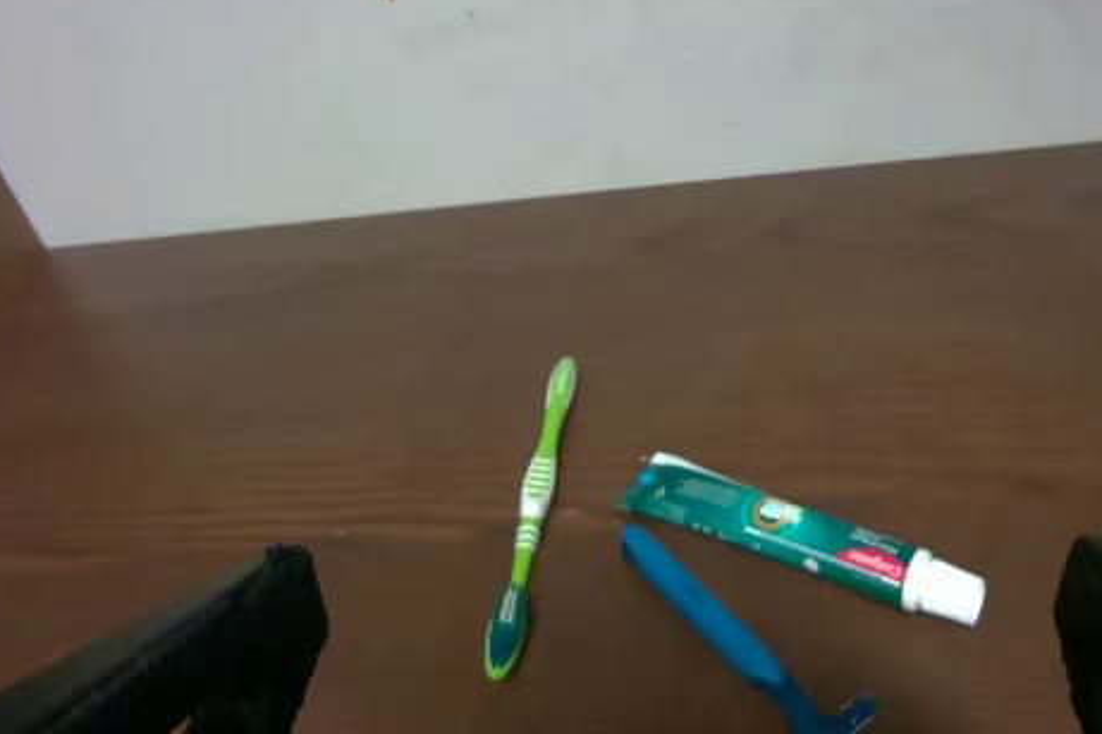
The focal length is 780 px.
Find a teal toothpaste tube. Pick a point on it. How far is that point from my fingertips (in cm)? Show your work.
Where the fingertips would meet: pixel (662, 579), depth ≈ 9.5 cm
Teal toothpaste tube: pixel (682, 493), depth ≈ 31.6 cm
Ahead = object depth - fingertip depth = 31.6 - 9.5 = 22.1 cm
Right of the fingertips ≈ 0.6 cm
Down from the fingertips ≈ 4.3 cm
Distance = √(ahead² + right² + down²) = √(22.1² + 0.6² + 4.3²) = 22.5 cm
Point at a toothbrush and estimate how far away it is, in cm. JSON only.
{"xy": [507, 625], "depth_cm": 27.5}
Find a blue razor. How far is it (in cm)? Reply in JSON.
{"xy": [689, 594], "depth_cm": 27.2}
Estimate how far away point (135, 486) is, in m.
0.375
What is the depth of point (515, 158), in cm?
60.0
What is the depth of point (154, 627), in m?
0.069
